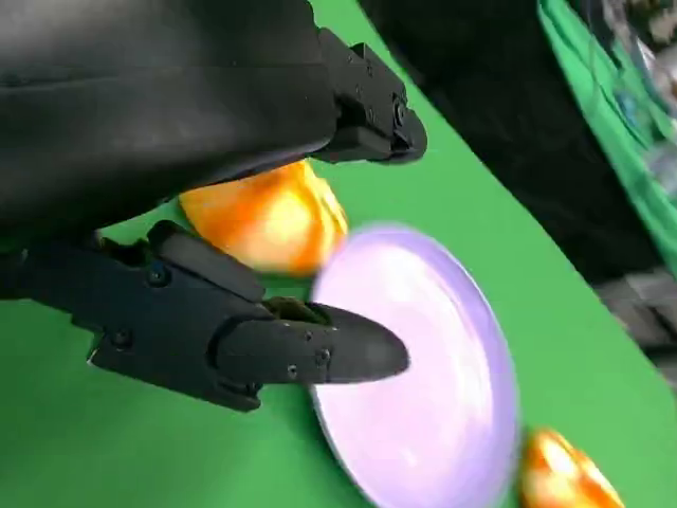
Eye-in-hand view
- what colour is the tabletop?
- The tabletop is green.
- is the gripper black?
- Yes, the gripper is black.
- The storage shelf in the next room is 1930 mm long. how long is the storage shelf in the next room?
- The storage shelf is 1930 mm long.
- Does the plate at x=423, y=369 sit beyond the 70 cm mark from the camera? (yes/no)
- No.
- How far apart are the plate at x=423, y=369 and the point at x=415, y=250 in real space, point to point?
- 9.0 cm.
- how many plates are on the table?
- There is one plate on the table.
